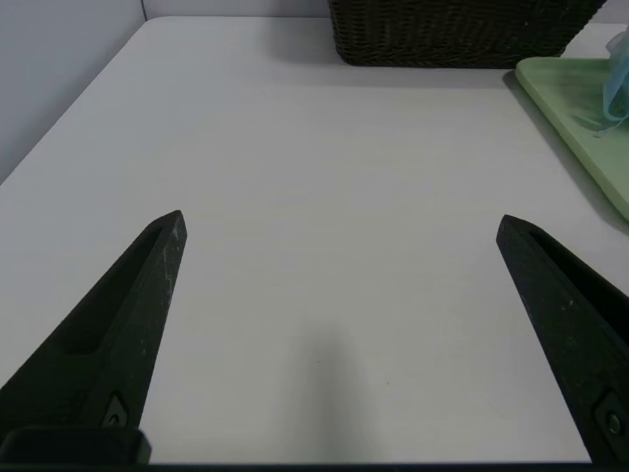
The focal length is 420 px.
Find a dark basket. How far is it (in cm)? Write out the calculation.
Location: (414, 33)
Edge pixels: (334, 34), (576, 34)
Size in the image = 576 − 334 = 242 px
Actual size ≈ 24.2 cm
Distance = focal length × actual size / size in the image = 420 × 24.2 / 242 = 42.0 cm
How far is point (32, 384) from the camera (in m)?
0.067
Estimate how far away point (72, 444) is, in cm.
5.9
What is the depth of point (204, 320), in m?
0.219
